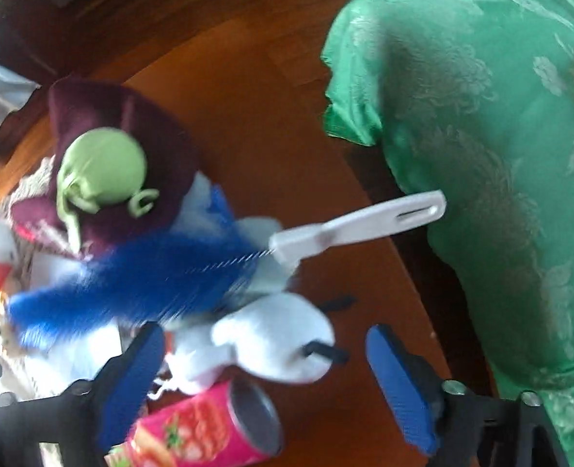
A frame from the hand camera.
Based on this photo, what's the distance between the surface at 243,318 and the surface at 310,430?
12.2 centimeters
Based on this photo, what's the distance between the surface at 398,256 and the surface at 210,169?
18.0 centimeters
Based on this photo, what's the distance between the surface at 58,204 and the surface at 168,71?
21.8 centimeters
